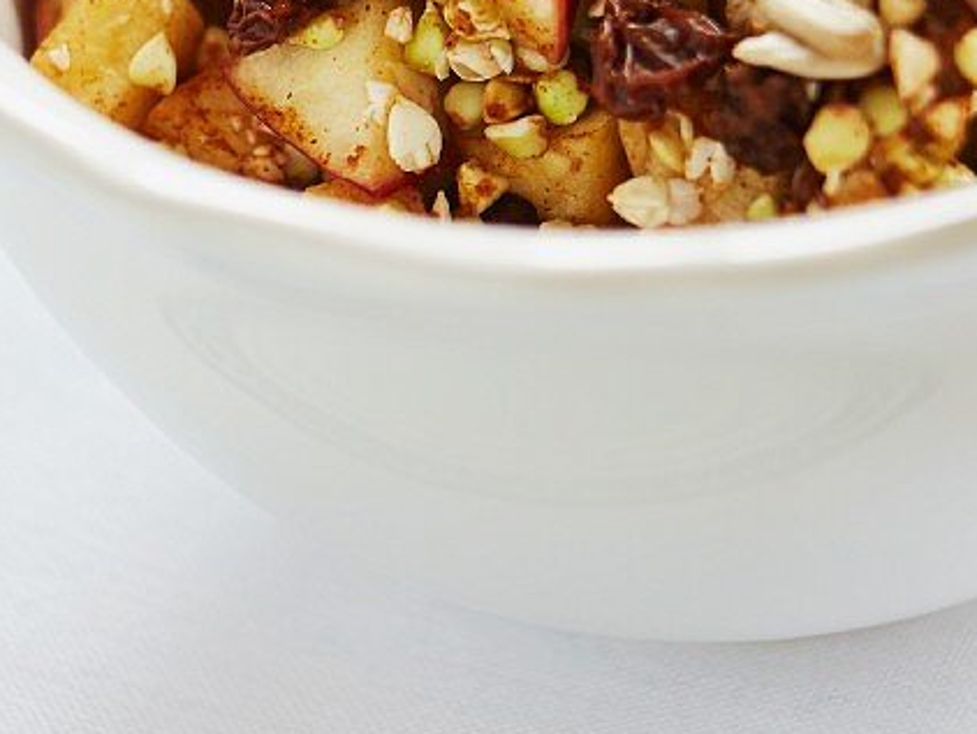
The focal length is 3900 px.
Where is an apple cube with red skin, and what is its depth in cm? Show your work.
Pixel: (336, 91)
Edge pixels: (299, 26), (390, 193)
Apparent span = sqrt((390 - 299)^2 + (193 - 26)^2) = 190 px
Physical span: about 1.5 cm
Distance from the camera = focal length * physical span / apparent span = 3900 * 1.5 / 190 = 30.8 cm
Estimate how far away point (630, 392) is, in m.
0.259
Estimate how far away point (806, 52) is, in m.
0.282
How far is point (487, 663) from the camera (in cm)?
30.2
